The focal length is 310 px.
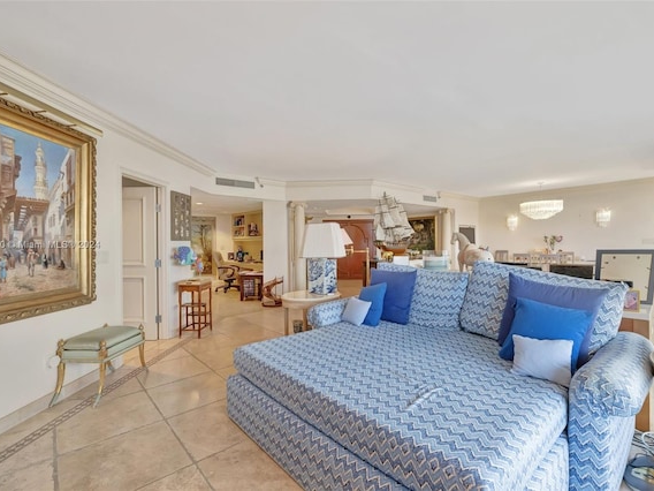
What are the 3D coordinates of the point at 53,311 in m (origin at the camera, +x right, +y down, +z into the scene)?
(-2.19, 0.53, 2.45)

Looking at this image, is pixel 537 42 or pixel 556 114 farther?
pixel 556 114

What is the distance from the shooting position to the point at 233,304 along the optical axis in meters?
6.49

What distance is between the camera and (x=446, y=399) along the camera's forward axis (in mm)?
1467

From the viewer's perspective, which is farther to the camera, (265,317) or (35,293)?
(265,317)

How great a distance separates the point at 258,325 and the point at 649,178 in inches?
331

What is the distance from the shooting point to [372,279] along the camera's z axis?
3.14 m

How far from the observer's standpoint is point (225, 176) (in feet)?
17.5

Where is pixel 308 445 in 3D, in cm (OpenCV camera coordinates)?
(-10, 101, 158)

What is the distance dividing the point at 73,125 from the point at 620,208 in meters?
9.70

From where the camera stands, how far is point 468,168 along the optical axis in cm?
535

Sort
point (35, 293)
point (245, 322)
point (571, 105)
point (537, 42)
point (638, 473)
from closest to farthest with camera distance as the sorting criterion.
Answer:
point (638, 473), point (537, 42), point (35, 293), point (571, 105), point (245, 322)

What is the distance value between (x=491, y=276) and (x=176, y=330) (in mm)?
4002

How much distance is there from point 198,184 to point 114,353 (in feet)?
9.43

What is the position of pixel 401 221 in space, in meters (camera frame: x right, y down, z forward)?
(1.12, -0.36, 4.76)

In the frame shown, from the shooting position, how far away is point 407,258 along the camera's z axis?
195 inches

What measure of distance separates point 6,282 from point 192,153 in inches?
101

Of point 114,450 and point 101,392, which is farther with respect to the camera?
point 101,392

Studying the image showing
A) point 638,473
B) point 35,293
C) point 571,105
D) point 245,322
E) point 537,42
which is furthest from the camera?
point 245,322

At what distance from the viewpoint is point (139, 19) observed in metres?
1.68

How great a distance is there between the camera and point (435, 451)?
1.14m

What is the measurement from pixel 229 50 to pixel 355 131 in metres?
1.77

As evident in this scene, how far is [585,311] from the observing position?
1.80 m
